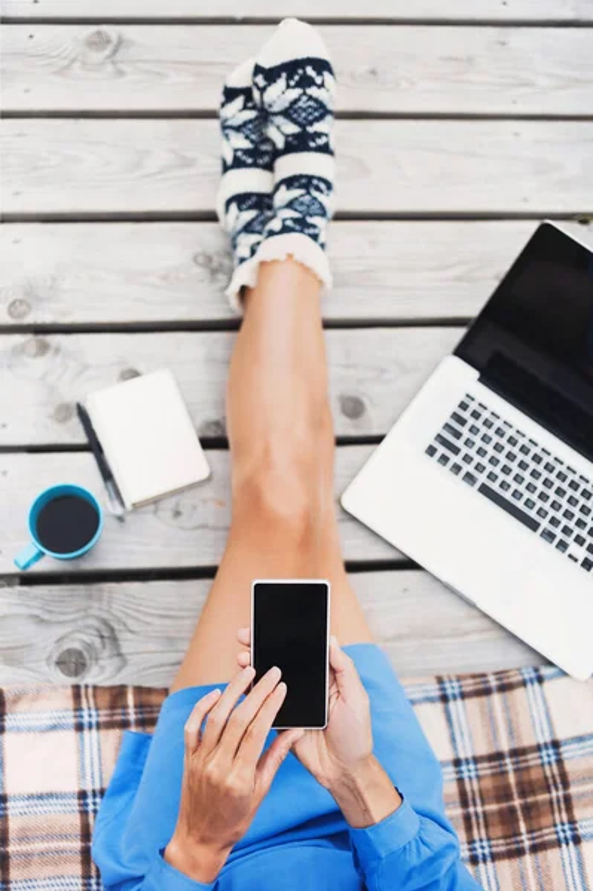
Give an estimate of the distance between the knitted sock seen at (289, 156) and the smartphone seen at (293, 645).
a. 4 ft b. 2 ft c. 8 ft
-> b
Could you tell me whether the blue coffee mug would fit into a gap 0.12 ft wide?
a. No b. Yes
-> a
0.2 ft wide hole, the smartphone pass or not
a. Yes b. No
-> b
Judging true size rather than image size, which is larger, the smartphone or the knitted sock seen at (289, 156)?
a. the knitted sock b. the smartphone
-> a
